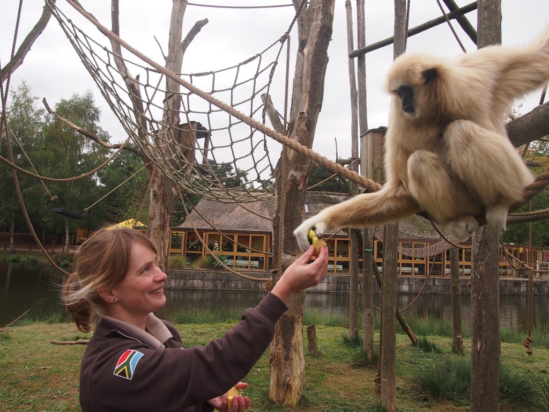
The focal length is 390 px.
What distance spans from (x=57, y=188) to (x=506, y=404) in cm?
2425

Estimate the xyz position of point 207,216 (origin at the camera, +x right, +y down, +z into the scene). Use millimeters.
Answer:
(-3540, 583, 20453)

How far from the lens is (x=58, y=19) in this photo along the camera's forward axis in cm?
326

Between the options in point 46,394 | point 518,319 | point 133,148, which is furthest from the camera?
point 518,319

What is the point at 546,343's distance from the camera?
6.16 m

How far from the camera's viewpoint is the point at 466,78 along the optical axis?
161 centimetres

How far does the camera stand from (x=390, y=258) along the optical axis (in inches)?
144

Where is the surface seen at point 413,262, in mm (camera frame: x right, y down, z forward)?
(6294, 2544, 17516)

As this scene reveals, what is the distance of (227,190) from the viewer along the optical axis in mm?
3838

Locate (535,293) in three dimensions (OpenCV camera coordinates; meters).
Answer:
(11.40, 3.82, 16.83)

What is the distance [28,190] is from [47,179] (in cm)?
2149

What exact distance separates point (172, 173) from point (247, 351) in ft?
12.1

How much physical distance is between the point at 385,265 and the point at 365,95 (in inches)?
109

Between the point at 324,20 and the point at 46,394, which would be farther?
the point at 46,394

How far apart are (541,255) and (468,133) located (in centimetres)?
2665

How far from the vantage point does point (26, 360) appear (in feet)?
15.1

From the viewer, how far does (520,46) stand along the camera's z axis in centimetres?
170

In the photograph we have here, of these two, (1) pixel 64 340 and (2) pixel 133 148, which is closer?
(2) pixel 133 148

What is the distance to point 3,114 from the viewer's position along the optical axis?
2.92m

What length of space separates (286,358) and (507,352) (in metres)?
3.80

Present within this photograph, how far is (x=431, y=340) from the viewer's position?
6.12 meters

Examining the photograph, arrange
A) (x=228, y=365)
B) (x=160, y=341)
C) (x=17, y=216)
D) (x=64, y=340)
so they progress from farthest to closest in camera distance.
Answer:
(x=17, y=216)
(x=64, y=340)
(x=160, y=341)
(x=228, y=365)

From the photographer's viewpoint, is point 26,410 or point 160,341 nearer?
point 160,341
